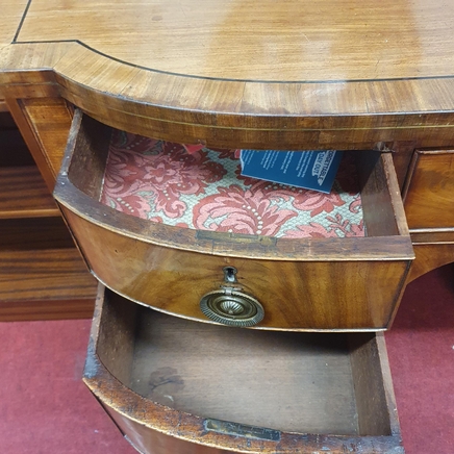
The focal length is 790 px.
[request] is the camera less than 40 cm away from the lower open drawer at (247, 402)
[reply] nope
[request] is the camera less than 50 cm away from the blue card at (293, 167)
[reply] nope
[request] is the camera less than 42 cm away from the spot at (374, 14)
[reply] nope
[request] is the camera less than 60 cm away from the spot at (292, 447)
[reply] nope
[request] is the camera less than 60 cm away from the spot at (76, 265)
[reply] nope
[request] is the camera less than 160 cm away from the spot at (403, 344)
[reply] yep
